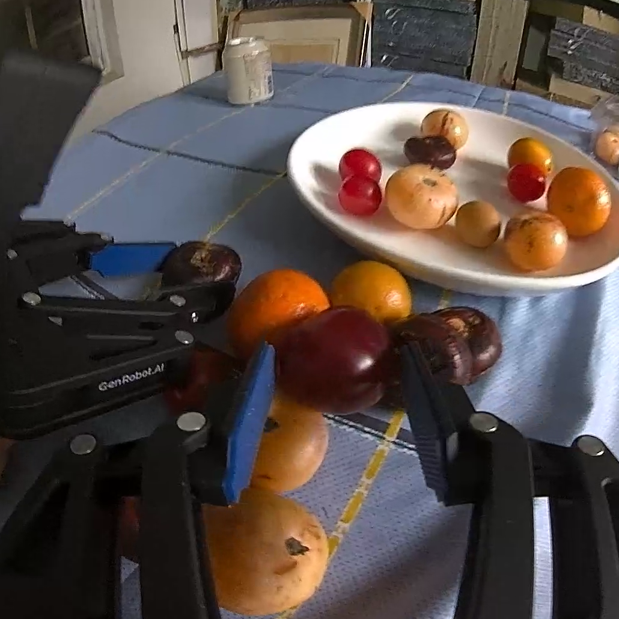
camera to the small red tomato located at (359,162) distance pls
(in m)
0.248 meters.

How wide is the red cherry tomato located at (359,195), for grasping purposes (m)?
0.027 meters.

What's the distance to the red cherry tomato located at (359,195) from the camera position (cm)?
22.2 centimeters.

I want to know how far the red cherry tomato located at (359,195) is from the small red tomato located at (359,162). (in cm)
3.8 centimeters.

